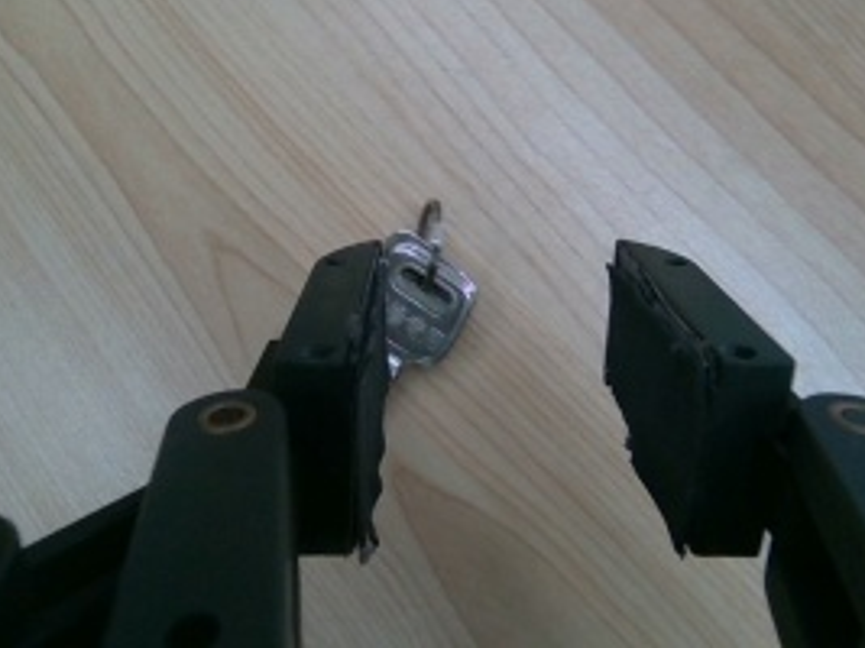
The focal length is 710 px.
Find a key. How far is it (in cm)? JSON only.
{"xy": [429, 309], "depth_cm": 15.8}
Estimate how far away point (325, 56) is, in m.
0.18
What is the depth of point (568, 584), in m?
0.16
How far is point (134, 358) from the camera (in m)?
0.17
